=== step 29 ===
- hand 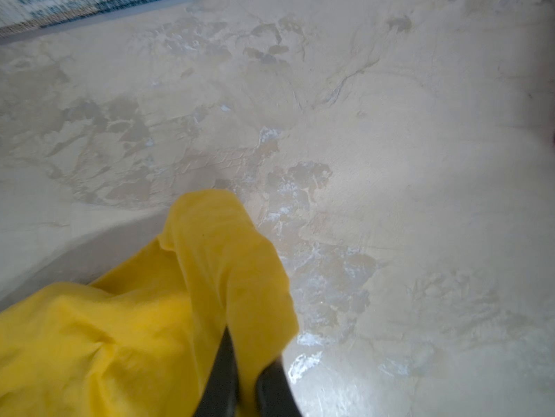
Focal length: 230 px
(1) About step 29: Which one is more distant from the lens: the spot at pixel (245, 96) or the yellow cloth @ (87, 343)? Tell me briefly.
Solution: The spot at pixel (245, 96).
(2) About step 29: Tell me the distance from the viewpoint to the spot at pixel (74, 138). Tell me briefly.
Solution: The camera is 0.198 m from the spot at pixel (74, 138).
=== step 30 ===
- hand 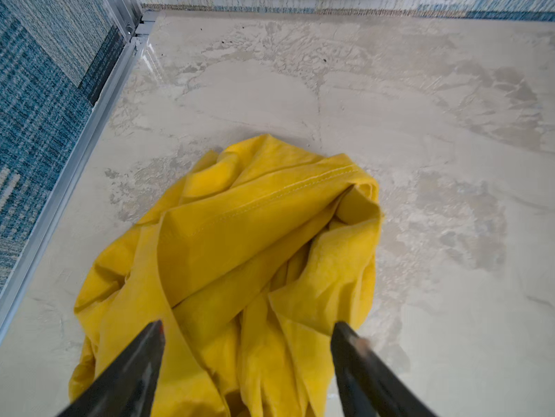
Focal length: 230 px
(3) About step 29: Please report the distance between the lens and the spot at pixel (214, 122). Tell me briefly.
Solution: The spot at pixel (214, 122) sits about 0.213 m away.
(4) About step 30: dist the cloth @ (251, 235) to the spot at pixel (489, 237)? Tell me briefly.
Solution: Around 0.219 m.
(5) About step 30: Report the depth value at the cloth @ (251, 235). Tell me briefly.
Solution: I'd estimate 0.149 m.
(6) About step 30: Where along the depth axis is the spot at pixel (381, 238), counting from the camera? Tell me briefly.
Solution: Estimated at 0.230 m.
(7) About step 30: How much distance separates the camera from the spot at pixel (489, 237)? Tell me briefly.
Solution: Approximately 0.234 m.
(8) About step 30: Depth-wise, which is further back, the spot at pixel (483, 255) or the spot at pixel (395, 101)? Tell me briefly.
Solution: The spot at pixel (395, 101) lies farther out.
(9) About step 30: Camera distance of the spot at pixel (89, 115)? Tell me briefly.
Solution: 0.320 m.
